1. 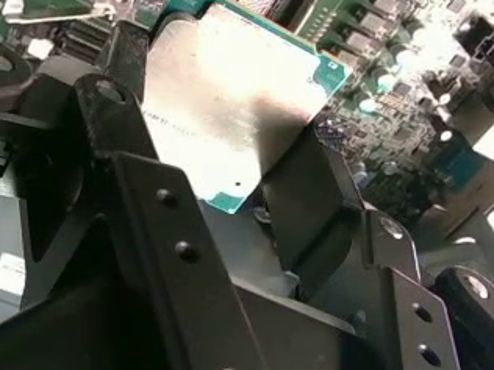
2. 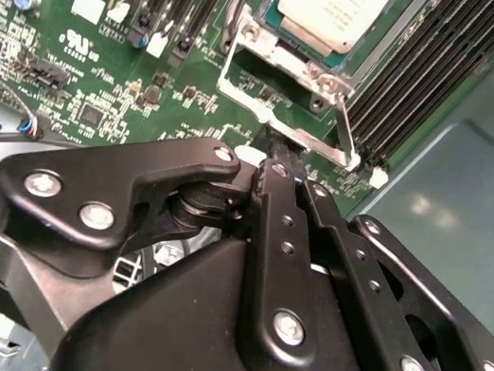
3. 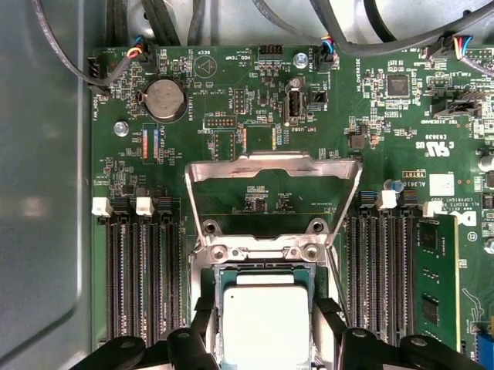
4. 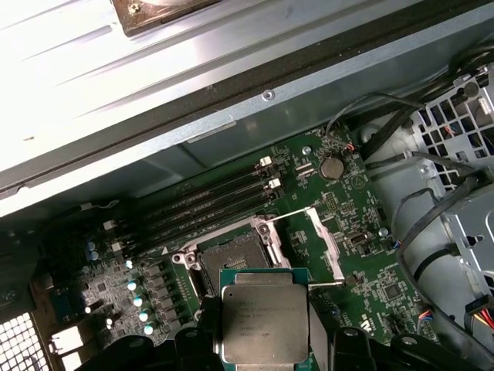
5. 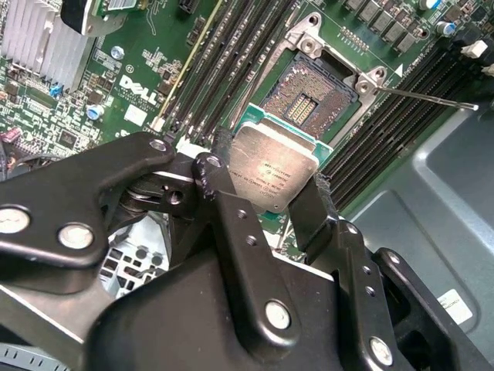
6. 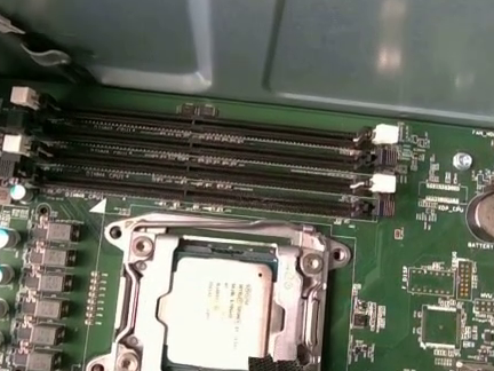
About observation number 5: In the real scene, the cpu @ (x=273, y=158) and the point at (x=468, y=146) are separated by 15 centimetres, point to point.
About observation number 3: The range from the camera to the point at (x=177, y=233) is 16 centimetres.
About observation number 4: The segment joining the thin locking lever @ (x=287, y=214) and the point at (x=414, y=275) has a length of 13 centimetres.
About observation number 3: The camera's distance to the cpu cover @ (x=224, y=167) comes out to 16 centimetres.
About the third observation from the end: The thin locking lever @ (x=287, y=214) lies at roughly 28 centimetres from the camera.
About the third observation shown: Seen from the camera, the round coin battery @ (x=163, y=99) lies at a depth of 15 centimetres.
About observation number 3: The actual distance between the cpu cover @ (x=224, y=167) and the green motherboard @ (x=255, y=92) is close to 4 centimetres.
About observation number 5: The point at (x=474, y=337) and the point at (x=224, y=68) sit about 20 centimetres from each other.
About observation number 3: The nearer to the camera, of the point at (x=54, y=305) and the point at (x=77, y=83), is the point at (x=54, y=305).
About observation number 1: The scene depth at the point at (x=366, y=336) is 10 centimetres.
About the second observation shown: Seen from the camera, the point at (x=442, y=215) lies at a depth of 18 centimetres.
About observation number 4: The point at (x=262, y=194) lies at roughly 28 centimetres from the camera.
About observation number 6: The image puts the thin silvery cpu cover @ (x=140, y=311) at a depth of 18 centimetres.
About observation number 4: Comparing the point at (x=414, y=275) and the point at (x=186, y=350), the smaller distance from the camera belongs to the point at (x=186, y=350).
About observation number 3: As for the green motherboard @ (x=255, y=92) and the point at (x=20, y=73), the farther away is the green motherboard @ (x=255, y=92).
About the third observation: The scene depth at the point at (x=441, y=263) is 13 centimetres.
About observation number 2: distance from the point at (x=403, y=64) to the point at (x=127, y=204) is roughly 16 centimetres
